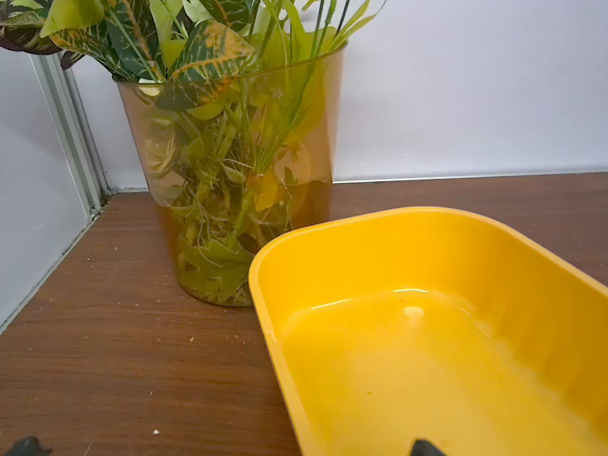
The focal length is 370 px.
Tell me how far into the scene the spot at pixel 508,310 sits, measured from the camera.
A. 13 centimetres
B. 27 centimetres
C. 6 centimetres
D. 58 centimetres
B.
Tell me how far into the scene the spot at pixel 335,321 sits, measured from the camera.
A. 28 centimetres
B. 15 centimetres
A.
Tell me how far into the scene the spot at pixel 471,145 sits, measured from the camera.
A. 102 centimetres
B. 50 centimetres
B.
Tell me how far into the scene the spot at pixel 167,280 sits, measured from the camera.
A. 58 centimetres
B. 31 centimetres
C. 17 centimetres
B.
